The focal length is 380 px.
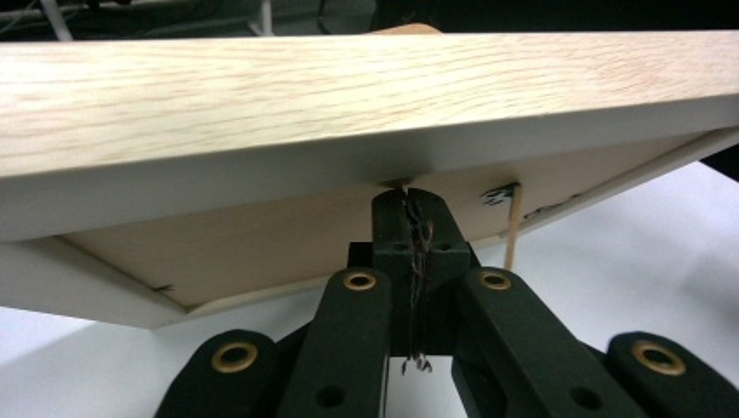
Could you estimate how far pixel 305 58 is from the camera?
0.068m

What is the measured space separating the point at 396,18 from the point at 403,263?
162.2 centimetres

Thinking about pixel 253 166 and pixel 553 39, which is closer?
pixel 253 166

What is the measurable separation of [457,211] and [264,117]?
0.486ft

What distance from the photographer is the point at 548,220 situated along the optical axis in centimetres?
26.6

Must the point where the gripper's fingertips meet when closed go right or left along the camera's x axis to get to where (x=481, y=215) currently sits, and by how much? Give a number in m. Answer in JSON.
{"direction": "right", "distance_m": 0.055}

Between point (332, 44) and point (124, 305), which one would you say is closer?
point (332, 44)

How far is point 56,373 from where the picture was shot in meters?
0.193

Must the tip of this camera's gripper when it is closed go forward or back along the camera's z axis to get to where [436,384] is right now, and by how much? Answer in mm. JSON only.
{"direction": "forward", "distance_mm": 102}

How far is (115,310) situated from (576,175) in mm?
226

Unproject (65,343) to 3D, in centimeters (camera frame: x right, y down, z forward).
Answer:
(-16.4, 7.3, 20.3)

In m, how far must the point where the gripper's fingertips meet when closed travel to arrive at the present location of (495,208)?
0.113

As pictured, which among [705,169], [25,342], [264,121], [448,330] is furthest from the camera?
[705,169]

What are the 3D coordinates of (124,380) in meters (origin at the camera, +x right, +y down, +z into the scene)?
(-0.127, 0.089, 0.195)

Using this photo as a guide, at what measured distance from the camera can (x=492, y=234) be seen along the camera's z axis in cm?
27.6

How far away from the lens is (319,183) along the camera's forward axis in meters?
0.079

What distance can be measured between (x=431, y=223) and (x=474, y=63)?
0.037 meters

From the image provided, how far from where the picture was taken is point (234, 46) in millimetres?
65

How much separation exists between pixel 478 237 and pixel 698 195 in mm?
270

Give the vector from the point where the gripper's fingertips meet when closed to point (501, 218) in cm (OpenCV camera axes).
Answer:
(7.3, -0.2, 12.3)

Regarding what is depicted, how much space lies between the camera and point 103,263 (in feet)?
0.371

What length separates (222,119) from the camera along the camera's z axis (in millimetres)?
60

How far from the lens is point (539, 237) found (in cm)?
30.4

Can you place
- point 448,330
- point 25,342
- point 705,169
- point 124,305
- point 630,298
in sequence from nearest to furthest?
point 448,330 < point 124,305 < point 25,342 < point 630,298 < point 705,169

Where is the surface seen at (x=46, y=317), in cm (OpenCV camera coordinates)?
(-18.1, 6.1, 21.0)

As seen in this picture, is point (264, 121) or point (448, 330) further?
point (448, 330)
